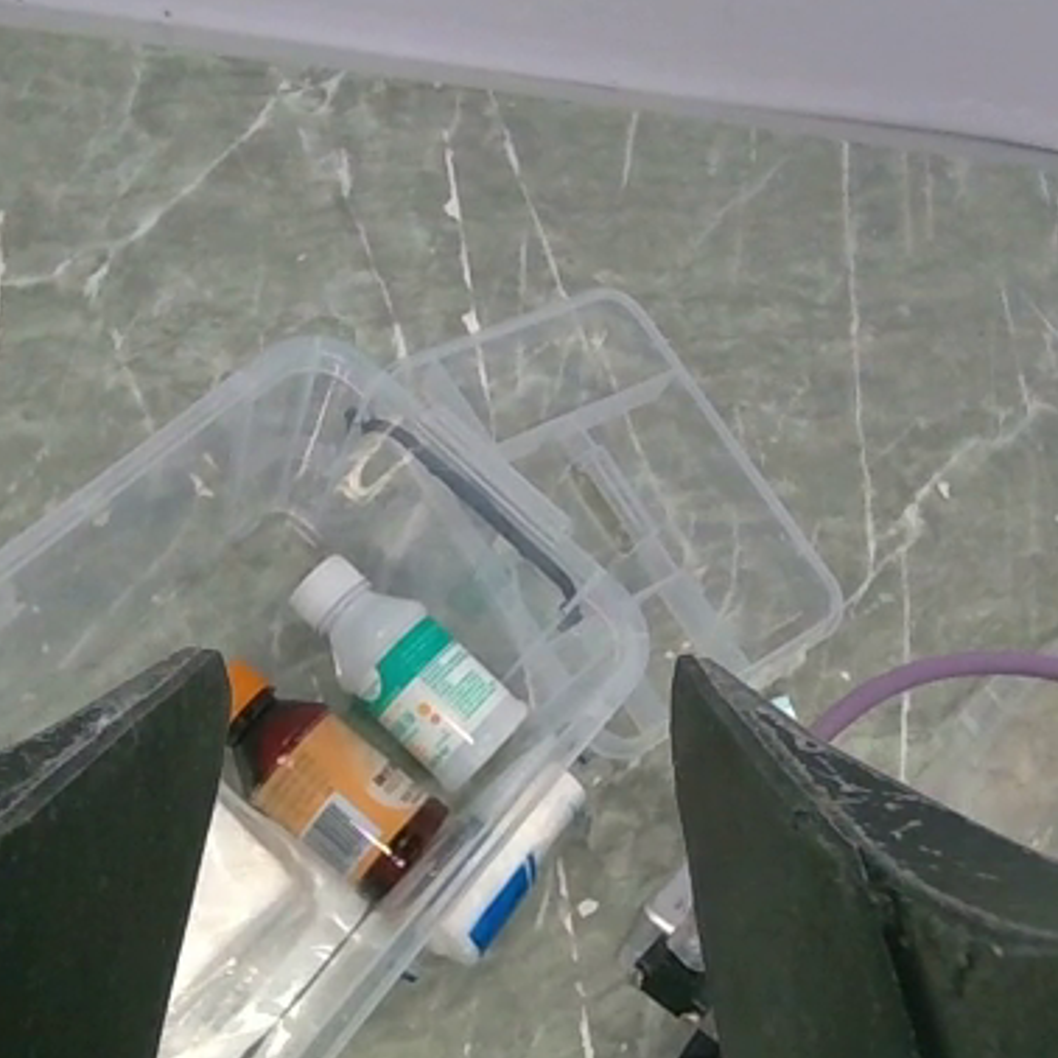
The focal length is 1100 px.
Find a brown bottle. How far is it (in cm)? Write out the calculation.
Location: (314, 779)
Edges: (274, 822), (349, 727)
Size in the image = √((349 − 274)² + (822 − 727)²) = 121 px
Real size ≈ 4.2 cm
Distance = focal length × real size ÷ size in the image = 1100 × 4.2 ÷ 121 = 38.2 cm
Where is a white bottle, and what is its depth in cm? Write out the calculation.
Location: (426, 689)
Edges: (306, 577), (492, 752)
Size in the image = √((492 − 306)² + (752 − 577)²) = 255 px
Real size ≈ 9.8 cm
Distance = focal length × real size ÷ size in the image = 1100 × 9.8 ÷ 255 = 42.3 cm
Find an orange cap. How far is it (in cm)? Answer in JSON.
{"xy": [253, 675], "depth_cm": 41.1}
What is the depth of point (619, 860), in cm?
45.7
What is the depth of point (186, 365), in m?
0.494
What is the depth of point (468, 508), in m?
0.382
